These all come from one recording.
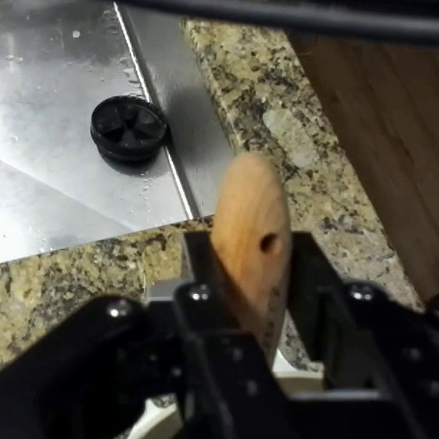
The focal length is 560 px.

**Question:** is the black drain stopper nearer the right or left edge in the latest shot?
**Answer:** Left.

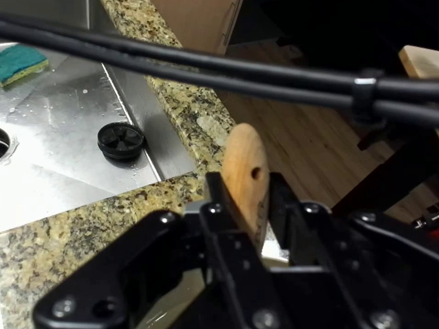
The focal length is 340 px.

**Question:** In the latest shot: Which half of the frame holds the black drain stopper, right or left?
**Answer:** Left.

